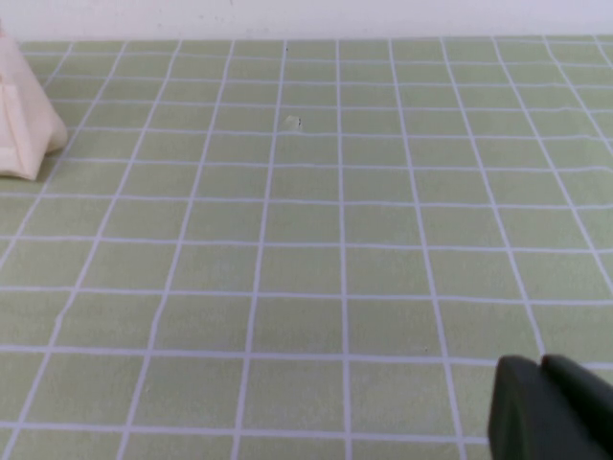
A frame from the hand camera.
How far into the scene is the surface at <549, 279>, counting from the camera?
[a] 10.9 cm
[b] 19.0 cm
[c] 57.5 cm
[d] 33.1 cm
d
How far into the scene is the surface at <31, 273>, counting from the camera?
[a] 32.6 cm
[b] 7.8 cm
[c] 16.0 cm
a
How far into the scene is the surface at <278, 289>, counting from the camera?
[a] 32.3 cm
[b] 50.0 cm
a
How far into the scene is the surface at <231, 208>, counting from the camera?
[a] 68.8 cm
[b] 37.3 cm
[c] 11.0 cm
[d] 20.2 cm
b
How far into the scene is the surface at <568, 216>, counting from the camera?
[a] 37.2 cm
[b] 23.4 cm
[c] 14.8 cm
a
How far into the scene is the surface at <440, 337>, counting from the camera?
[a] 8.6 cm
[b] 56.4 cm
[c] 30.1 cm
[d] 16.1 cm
c
